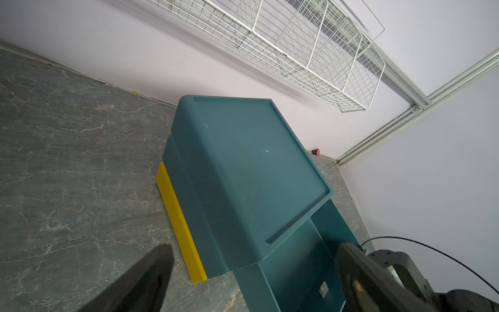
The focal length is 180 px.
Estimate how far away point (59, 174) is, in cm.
29.5
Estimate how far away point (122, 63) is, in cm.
41.9
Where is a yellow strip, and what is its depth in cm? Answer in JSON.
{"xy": [178, 215], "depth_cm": 29.7}
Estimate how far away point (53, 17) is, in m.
0.341
